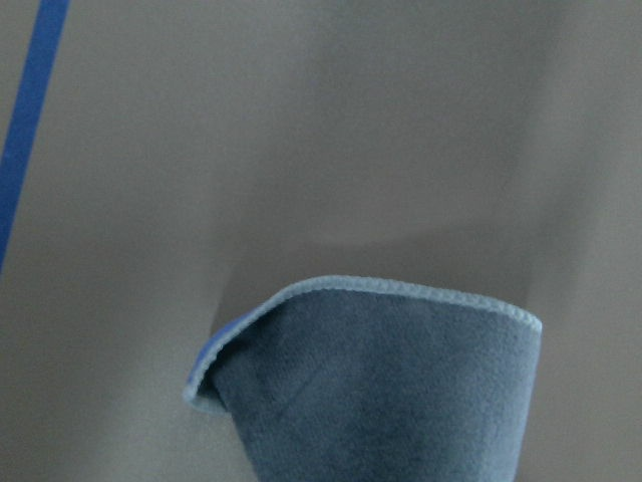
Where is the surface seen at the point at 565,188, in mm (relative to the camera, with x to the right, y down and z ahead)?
(102, -21, 194)

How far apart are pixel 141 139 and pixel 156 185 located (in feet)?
0.060

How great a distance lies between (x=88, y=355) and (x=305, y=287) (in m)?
0.095

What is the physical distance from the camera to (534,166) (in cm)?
19.2

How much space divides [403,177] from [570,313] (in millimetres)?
96

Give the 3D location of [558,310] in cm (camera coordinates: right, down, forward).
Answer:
(10.3, 3.1, 20.1)

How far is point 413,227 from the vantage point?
0.628ft

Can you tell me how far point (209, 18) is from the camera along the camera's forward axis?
17.5cm

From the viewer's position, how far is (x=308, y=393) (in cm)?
17.0

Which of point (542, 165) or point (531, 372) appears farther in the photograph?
point (542, 165)

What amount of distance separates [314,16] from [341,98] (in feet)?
0.106

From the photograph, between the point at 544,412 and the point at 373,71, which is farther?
the point at 544,412

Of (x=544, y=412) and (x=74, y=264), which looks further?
(x=544, y=412)

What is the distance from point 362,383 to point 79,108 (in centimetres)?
14.7

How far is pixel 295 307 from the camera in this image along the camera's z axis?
17.5 cm

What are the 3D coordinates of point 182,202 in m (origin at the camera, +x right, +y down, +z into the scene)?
(-0.055, -0.015, 0.183)

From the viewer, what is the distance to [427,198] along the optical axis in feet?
0.624

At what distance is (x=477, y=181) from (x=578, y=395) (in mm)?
108

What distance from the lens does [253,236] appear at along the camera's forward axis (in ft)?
0.613

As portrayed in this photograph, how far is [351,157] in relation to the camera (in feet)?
0.609

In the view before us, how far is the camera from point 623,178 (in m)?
0.196
